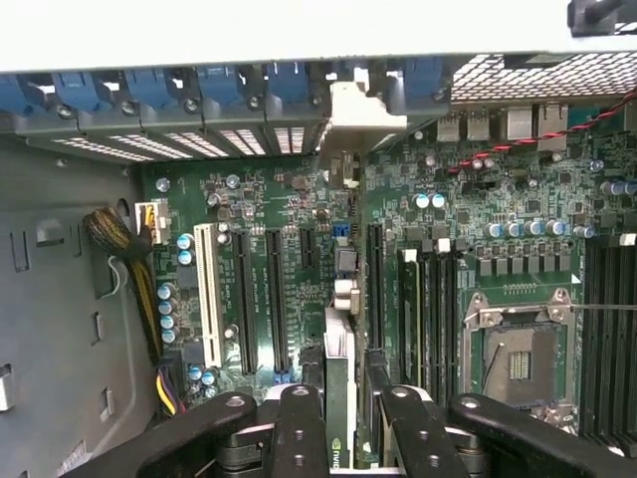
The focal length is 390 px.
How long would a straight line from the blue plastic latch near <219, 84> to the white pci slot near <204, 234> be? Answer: 12.5 centimetres.
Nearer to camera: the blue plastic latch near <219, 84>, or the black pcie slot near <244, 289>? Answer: The blue plastic latch.
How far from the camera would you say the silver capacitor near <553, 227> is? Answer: 24.1 centimetres.
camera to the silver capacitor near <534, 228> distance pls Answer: 24.1 centimetres.
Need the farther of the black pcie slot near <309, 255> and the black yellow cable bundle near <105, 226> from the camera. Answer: The black pcie slot.
